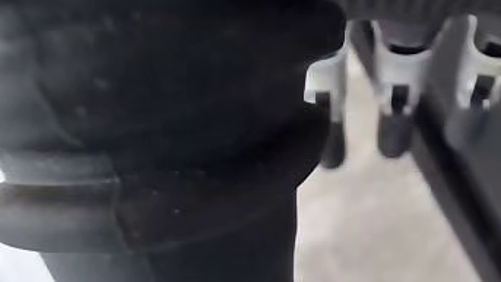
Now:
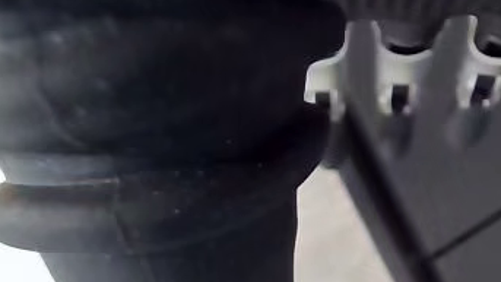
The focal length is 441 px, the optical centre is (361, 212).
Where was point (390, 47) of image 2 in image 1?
on the gripper
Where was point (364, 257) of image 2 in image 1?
[442, 243]
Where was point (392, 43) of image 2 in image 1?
on the gripper
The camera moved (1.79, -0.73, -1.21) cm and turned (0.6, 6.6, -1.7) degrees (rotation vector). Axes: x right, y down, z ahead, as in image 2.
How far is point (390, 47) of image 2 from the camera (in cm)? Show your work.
Match in image 1: it moves with the camera, so can't triangulate
Estimated depth ≈ 14.3 cm
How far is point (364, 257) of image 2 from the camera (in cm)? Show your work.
Match in image 1: (442, 243)
Lens distortion: small
Without the rotation = (442, 243) rotated by (-0.6, -6.6, 1.7) degrees = (389, 249)
Shift in x = 389 - 364 = 25 px
Pixels from centre = 389 - 361 = 28 px
Depth = (focal length × move right - pixels from centre × move ahead) / shift = (441 × 1.79 - 28 × (-1.21)) / 25 = (789.39 - (-33.88)) / 25 = 823.27 / 25 = 32.9 cm
